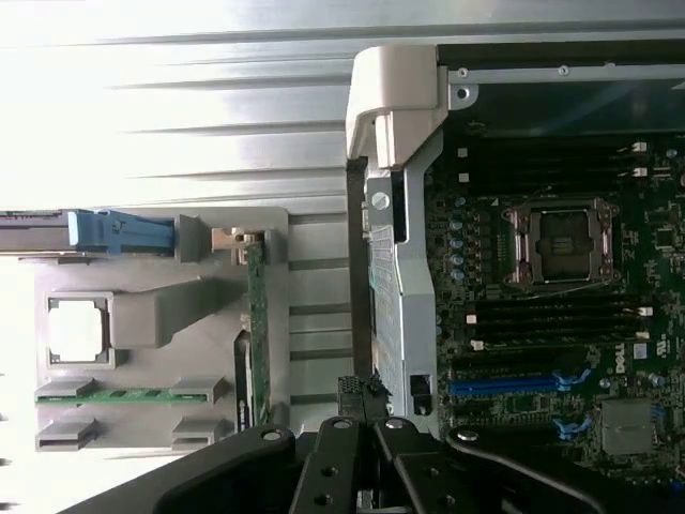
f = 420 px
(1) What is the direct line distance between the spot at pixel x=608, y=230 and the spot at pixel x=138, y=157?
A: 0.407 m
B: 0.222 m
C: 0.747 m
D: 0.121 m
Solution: A: 0.407 m
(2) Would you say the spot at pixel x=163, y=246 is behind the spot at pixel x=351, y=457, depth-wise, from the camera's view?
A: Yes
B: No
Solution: A: Yes
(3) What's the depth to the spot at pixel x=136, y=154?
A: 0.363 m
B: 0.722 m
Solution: A: 0.363 m
